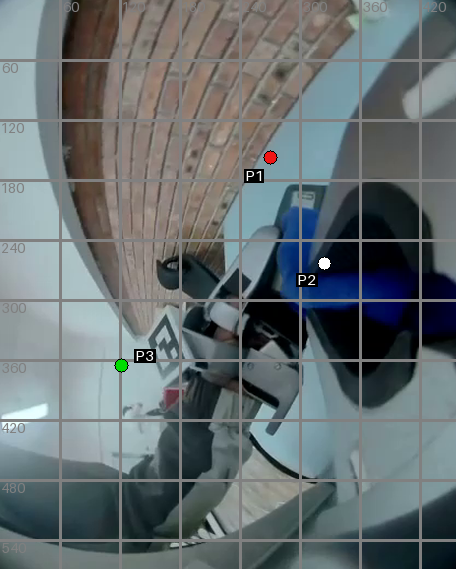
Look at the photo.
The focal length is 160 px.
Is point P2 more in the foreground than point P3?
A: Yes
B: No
A
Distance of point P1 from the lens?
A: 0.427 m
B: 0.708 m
A
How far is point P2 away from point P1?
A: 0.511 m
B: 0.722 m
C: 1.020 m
A
